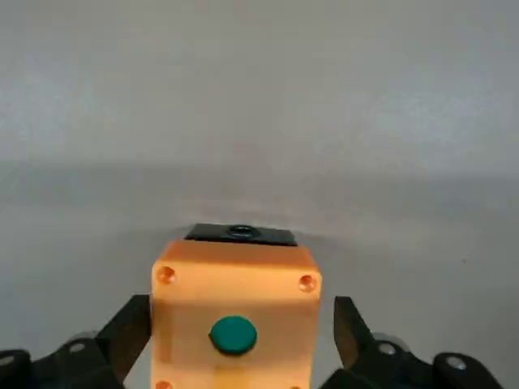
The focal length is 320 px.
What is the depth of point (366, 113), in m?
0.21
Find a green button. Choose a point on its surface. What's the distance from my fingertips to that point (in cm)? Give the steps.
Where the fingertips would meet: at (244, 301), depth ≈ 15.6 cm
Green button: at (233, 334), depth ≈ 13.6 cm
Forward = object depth - fingertip depth = 13.6 - 15.6 = -2.0 cm
Right of the fingertips ≈ -0.4 cm
Down from the fingertips ≈ 0.8 cm
Distance = √(forward² + right² + down²) = √((-2.0)² + (-0.4)² + 0.8²) = 2.2 cm
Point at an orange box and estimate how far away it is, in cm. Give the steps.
Pixel: (204, 281)
Edge pixels: (151, 314), (317, 315)
Apparent size = √((317 - 151)² + (315 - 314)²) = 166 px
Real size ≈ 7.2 cm
Distance from the camera = focal length · real size / apparent size = 320 · 7.2 / 166 = 13.9 cm
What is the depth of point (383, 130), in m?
0.21
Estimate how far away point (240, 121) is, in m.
0.21
